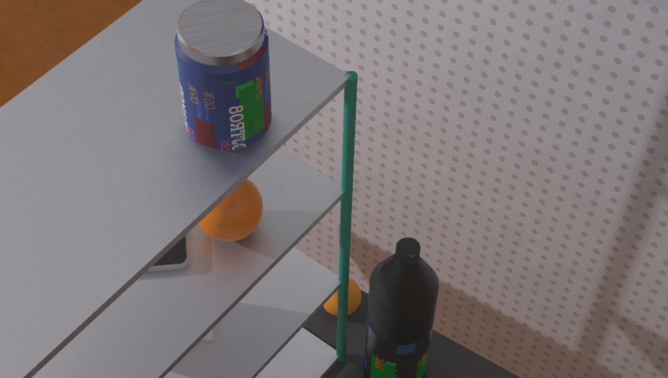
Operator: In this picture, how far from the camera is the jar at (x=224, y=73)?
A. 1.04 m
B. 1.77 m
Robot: A. 1.04 m
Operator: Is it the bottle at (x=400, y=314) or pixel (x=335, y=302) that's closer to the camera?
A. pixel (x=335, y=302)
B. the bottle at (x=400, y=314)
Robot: B. the bottle at (x=400, y=314)
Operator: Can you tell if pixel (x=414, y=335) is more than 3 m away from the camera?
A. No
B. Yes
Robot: A. No
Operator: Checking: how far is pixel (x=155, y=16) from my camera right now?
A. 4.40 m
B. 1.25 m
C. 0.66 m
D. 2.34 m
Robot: B. 1.25 m
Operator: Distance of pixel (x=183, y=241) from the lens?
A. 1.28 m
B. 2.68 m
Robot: A. 1.28 m
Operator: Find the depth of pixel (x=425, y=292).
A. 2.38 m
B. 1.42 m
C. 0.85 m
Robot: B. 1.42 m
